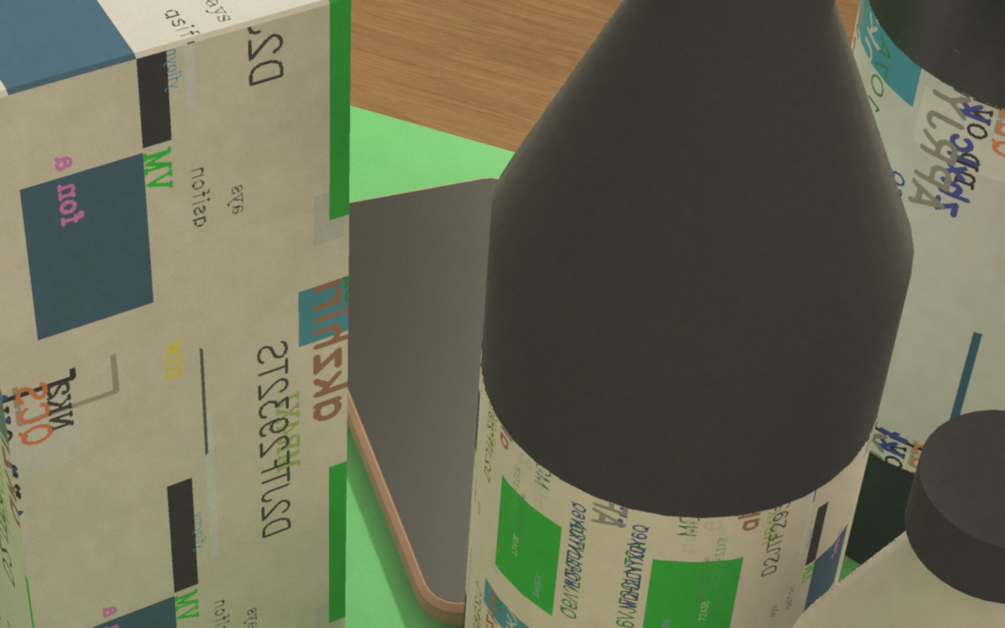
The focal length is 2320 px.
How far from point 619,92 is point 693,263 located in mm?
31

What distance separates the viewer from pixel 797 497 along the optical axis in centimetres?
41.7

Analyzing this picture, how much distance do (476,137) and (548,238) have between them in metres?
1.566

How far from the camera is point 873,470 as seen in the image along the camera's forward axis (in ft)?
1.904

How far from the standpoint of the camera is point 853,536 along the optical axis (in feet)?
1.965

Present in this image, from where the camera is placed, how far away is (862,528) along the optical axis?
0.595 metres

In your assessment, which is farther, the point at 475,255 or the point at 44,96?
the point at 475,255

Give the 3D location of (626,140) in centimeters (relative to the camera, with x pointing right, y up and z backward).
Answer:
(2.0, 2.8, -38.0)

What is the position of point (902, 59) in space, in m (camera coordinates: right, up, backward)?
(0.088, 0.056, -0.507)

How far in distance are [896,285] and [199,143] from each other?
5.26 inches

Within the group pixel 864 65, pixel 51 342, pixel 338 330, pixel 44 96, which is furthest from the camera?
pixel 864 65

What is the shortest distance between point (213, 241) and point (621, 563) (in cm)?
10.4

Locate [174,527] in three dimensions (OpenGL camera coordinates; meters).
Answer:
(-0.072, -0.047, -0.508)

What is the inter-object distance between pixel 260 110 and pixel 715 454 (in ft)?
0.366

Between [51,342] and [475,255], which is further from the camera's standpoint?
[475,255]

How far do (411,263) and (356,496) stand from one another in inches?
3.29

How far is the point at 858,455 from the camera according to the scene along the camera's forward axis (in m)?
0.427

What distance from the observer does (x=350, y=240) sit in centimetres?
67.0

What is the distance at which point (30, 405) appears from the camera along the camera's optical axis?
18.13 inches

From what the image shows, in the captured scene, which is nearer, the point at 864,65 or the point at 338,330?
the point at 338,330

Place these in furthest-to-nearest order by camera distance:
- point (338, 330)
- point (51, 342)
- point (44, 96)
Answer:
1. point (338, 330)
2. point (51, 342)
3. point (44, 96)

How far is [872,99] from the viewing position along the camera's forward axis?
52.3 centimetres

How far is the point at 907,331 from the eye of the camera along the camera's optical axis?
546mm
